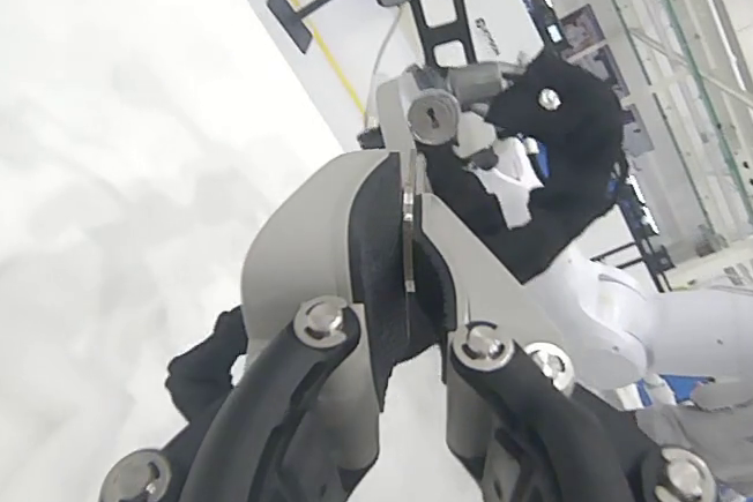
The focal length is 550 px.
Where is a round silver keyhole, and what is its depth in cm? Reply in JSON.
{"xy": [432, 118], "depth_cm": 20.5}
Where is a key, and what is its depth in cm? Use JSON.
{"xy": [407, 227], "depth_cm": 13.0}
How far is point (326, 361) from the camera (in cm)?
8.7
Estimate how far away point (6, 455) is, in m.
0.242
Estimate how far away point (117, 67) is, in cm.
43.9
